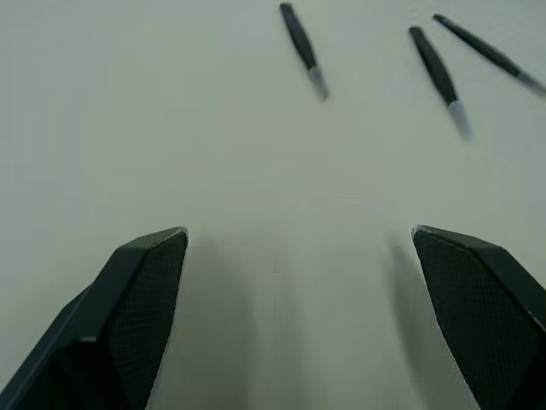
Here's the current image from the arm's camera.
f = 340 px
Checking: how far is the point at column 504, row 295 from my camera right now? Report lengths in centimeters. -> Estimated at 6.2 centimeters.
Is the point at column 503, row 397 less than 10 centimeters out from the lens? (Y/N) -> Y.
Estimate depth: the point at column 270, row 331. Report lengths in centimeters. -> That's 9.7 centimeters.
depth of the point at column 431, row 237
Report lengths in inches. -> I'd estimate 3.5 inches.
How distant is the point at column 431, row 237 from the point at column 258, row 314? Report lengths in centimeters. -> About 5.4 centimeters, straight-line.
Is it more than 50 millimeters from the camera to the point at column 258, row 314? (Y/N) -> Y.
